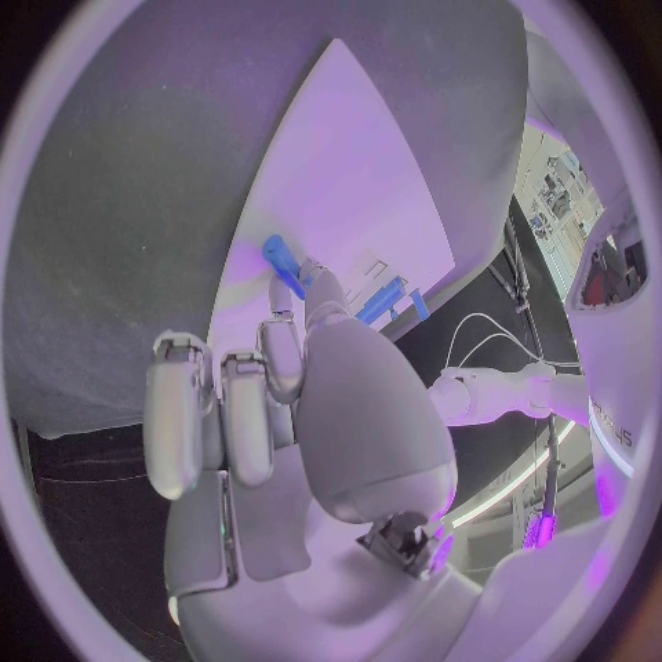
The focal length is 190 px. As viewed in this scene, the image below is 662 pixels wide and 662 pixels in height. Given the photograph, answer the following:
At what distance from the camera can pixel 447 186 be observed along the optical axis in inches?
5.01

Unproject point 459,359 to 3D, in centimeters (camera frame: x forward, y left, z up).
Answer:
(62.6, -54.0, -9.5)

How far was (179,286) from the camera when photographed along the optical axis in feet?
0.319

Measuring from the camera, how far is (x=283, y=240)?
0.349 feet

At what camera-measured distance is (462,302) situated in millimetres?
616

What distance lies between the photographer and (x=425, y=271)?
25.6 cm

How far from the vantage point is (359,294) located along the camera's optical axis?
19.1 cm

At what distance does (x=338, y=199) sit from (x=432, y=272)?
0.799 ft

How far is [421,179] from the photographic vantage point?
111 mm

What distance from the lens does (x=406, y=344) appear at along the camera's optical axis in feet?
2.468

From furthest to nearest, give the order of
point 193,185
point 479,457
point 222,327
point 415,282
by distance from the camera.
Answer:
point 479,457, point 415,282, point 222,327, point 193,185

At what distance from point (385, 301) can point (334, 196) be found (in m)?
0.119

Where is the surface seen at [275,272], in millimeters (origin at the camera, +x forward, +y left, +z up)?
(128, 35, 33)

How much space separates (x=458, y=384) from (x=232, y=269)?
428 mm

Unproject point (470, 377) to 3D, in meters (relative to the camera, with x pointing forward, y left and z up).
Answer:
(0.347, -0.337, -0.088)

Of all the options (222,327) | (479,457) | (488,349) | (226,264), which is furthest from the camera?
(479,457)

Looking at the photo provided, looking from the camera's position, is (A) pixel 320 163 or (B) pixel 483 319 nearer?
(A) pixel 320 163

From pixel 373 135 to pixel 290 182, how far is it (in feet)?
0.156

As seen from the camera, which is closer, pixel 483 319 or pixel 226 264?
pixel 226 264

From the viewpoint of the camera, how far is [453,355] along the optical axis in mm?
641

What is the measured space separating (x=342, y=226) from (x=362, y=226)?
17mm

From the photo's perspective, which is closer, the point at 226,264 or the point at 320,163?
the point at 320,163
